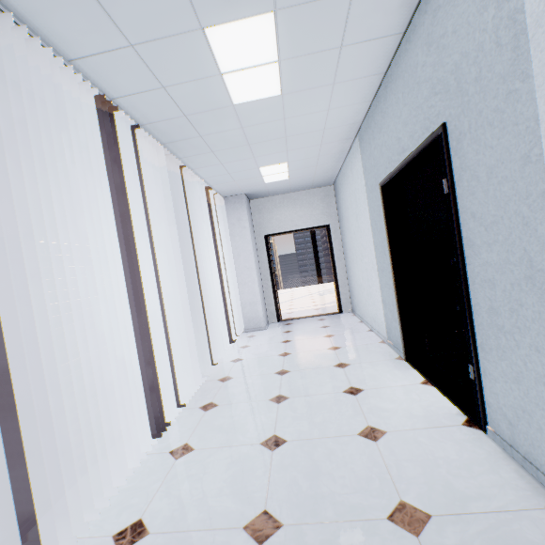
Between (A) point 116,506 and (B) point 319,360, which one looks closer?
(A) point 116,506

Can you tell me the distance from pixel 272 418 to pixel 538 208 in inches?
94.6

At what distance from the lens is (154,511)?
5.87ft

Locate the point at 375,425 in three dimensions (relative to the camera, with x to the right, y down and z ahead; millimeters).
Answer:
(803, 1201, 2369)

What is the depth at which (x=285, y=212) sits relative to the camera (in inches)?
283

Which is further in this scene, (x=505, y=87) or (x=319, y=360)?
(x=319, y=360)

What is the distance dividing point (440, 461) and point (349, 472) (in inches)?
22.2

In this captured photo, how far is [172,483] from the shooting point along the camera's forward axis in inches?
79.6

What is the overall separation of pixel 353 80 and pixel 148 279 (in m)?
3.11

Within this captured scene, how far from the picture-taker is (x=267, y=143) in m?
4.07

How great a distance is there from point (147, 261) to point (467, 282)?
334 centimetres

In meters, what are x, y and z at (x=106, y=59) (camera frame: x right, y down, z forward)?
(-1.19, -1.52, 2.14)

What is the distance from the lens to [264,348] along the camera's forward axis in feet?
16.7

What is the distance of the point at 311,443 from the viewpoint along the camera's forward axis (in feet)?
7.40

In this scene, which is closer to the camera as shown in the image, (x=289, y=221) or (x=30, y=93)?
(x=30, y=93)

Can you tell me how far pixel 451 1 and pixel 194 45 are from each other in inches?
64.5

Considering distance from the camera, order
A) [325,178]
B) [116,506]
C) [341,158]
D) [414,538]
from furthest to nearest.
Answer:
1. [325,178]
2. [341,158]
3. [116,506]
4. [414,538]

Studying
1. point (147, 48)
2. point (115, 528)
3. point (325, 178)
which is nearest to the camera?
point (115, 528)

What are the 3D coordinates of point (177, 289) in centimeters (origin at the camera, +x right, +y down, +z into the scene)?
(-2480, 454, 7714)

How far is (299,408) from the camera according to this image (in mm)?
2820

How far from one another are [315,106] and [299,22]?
123cm

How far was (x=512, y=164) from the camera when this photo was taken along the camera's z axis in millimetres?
1510

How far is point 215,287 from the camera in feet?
21.6
